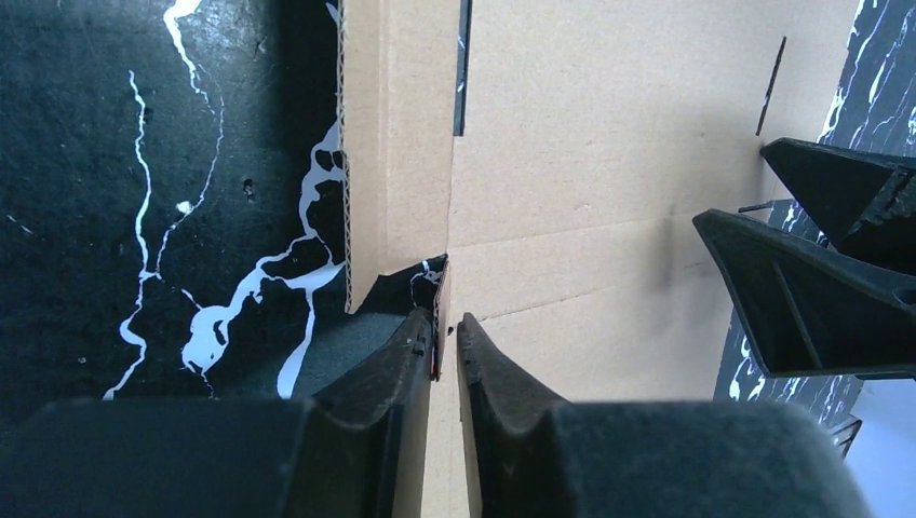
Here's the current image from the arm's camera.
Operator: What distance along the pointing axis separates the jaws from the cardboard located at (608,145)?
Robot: Approx. 0.078 metres.
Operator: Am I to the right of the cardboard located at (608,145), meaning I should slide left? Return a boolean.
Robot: False
